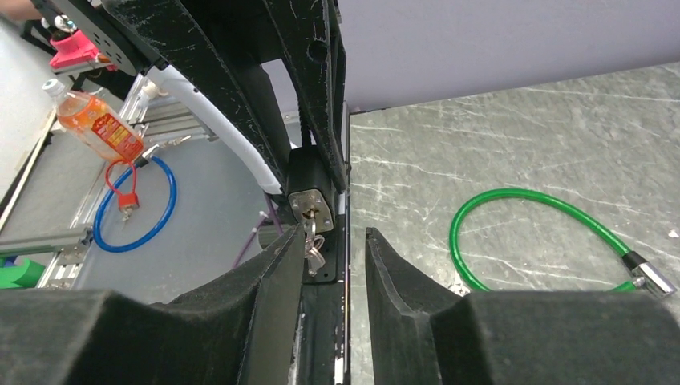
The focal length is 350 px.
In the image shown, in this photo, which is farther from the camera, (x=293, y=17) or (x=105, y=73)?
(x=105, y=73)

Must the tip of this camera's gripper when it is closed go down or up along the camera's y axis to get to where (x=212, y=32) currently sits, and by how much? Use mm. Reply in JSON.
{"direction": "up", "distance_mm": 76}

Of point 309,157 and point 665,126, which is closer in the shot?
point 309,157

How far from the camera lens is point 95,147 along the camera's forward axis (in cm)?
72.4

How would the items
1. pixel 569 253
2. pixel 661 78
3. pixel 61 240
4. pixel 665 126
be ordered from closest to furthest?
pixel 569 253 < pixel 665 126 < pixel 661 78 < pixel 61 240

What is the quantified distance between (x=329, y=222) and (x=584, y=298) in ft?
0.448

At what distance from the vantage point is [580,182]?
1.709 ft

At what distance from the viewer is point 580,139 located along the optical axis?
56.4 centimetres

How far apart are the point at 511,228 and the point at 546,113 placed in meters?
0.245

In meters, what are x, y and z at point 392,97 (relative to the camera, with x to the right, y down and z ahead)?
(0.095, -0.192, 0.714)

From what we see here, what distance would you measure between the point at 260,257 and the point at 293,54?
0.251 ft

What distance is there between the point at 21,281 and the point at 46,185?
6.410 feet

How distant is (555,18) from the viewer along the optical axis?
1.914ft

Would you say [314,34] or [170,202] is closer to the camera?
[314,34]

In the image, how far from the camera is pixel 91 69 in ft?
3.630

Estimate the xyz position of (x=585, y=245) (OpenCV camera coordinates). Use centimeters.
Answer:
(32.5, 7.3, 46.8)

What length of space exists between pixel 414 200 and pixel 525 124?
0.243m

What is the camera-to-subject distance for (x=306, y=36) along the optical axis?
0.413ft

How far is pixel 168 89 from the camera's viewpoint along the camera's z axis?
0.369m

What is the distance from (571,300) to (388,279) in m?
0.058

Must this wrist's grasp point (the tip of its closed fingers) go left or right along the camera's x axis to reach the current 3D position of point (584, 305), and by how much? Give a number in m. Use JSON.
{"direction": "right", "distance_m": 0.028}

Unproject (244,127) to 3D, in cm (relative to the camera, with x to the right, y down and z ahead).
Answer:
(-4.5, -2.8, 15.3)

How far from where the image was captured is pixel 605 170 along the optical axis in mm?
524

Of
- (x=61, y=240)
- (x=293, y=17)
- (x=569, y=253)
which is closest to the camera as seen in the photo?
(x=293, y=17)

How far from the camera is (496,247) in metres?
0.494

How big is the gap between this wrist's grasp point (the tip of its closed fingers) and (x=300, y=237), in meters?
0.019

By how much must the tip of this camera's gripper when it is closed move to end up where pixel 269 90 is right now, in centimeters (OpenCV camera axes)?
(-3.5, -7.2, 3.5)
